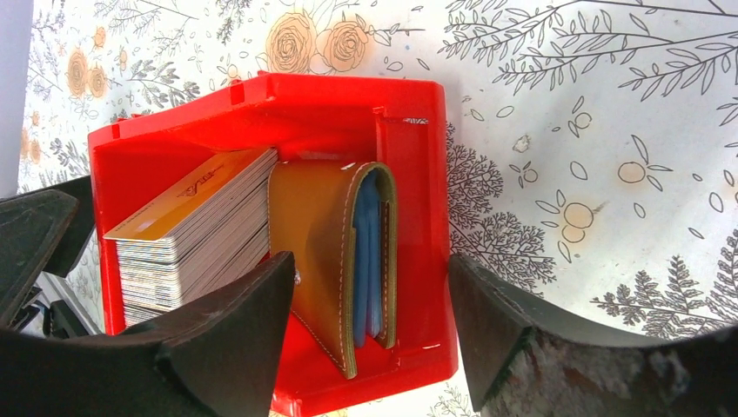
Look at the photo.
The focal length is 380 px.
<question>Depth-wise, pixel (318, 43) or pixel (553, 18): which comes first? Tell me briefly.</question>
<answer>Of pixel (318, 43) and pixel (553, 18), the shallower in depth is pixel (553, 18).</answer>
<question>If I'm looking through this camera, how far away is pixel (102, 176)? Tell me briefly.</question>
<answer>The distance between the lens and pixel (102, 176) is 19.5 cm.</answer>
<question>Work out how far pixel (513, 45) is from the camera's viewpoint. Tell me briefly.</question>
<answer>Relative to the camera, pixel (513, 45) sits at a depth of 15.7 cm.</answer>
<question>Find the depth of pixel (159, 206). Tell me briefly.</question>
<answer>In camera coordinates, pixel (159, 206) has a depth of 19.7 cm.</answer>
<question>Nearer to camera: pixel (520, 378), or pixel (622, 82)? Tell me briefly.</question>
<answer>Between pixel (622, 82) and pixel (520, 378), the nearer to the camera turns out to be pixel (520, 378).</answer>
